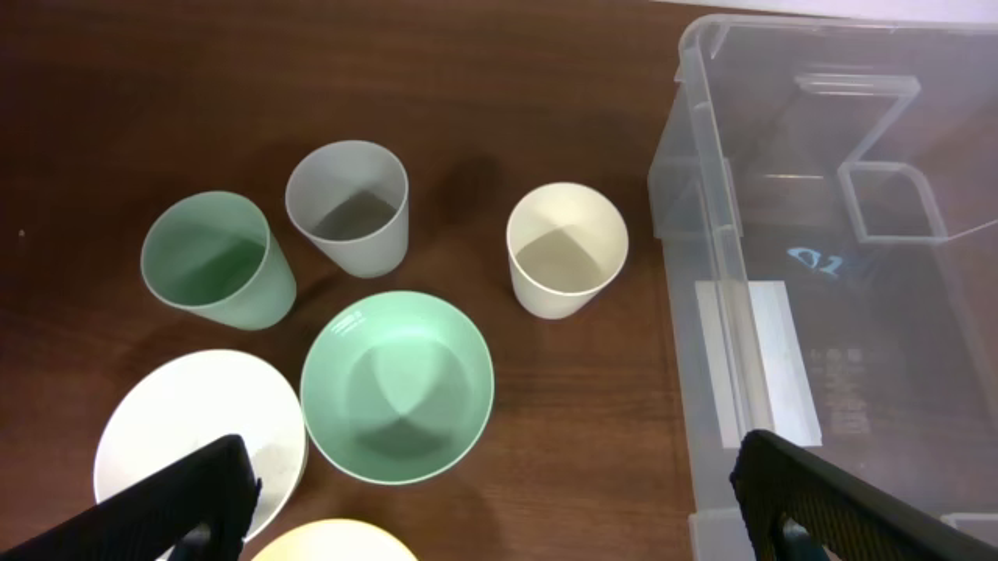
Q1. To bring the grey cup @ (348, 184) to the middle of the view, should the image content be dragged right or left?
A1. right

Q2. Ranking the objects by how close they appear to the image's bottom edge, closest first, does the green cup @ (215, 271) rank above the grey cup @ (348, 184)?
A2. yes

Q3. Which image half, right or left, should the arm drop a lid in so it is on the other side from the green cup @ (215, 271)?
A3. right

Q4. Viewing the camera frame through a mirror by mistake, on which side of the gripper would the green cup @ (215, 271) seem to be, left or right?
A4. right

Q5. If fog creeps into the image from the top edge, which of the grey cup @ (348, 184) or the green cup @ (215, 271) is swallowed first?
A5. the grey cup

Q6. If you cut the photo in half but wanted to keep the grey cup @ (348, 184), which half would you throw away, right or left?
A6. right

